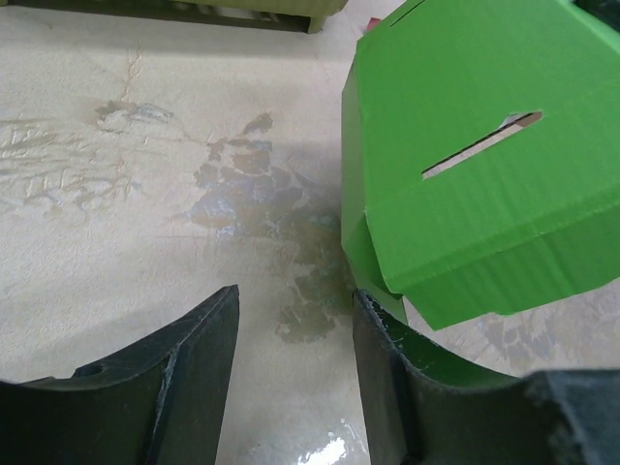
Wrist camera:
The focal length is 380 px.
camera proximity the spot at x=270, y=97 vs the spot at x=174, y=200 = the spot at x=174, y=200
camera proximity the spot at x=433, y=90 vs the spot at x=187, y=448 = the spot at x=187, y=448
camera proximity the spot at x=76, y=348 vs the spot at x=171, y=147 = the spot at x=76, y=348
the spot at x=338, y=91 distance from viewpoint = 13.7 in
